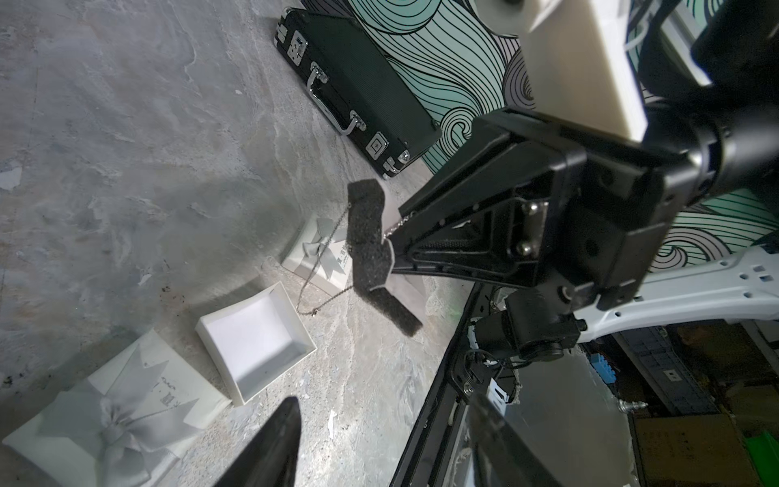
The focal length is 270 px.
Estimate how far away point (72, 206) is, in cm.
21.7
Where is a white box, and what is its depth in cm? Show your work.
Location: (255, 337)
Opposite edges: (237, 303), (276, 377)
Apparent size = √((276 - 237)² + (377 - 303)²) = 84 px
Real size ≈ 7.4 cm
Distance = focal length · real size / apparent size = 270 · 7.4 / 84 = 23.8 cm
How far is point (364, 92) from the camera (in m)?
0.448
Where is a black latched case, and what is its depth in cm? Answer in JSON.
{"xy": [355, 87], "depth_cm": 44.1}
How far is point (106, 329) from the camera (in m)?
0.199
